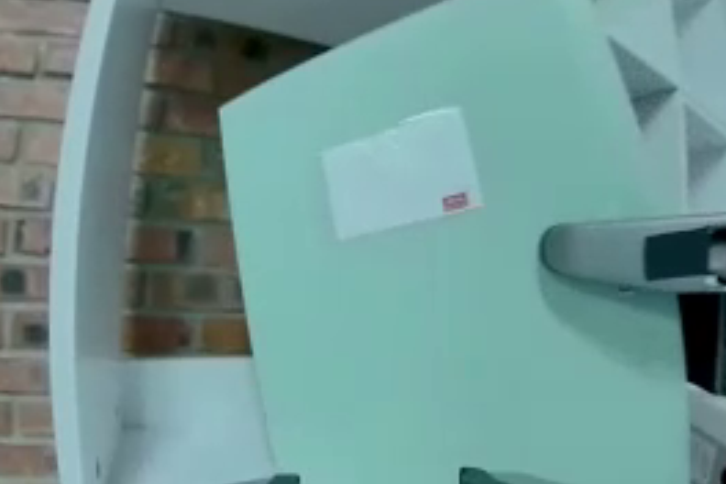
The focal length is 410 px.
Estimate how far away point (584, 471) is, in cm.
18.7
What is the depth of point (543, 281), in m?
0.193
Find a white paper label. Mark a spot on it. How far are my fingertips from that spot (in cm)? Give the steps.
Where the fingertips would meet: pixel (396, 462), depth ≈ 11.0 cm
White paper label: pixel (405, 174), depth ≈ 22.4 cm
Forward = object depth - fingertip depth = 22.4 - 11.0 = 11.4 cm
Right of the fingertips ≈ 1.3 cm
Down from the fingertips ≈ -10.7 cm
Straight-line distance = sqrt(forward^2 + right^2 + down^2) = sqrt(11.4^2 + 1.3^2 + (-10.7)^2) = 15.7 cm
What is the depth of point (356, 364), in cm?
24.5
